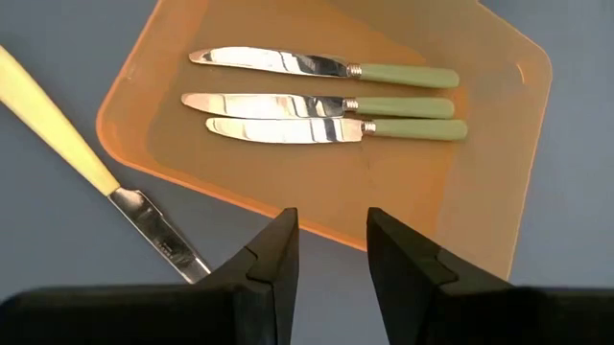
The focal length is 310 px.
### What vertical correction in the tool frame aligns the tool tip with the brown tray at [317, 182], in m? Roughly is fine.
down by 0.04 meters

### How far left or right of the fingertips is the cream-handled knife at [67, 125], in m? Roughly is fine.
left by 0.15 meters

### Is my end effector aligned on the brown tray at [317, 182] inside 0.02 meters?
no

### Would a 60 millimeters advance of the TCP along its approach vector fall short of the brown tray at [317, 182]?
yes

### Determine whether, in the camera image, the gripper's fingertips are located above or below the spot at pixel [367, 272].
above

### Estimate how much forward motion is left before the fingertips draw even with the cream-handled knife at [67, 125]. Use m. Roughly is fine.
0.08 meters

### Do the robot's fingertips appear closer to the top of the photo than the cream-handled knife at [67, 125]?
no

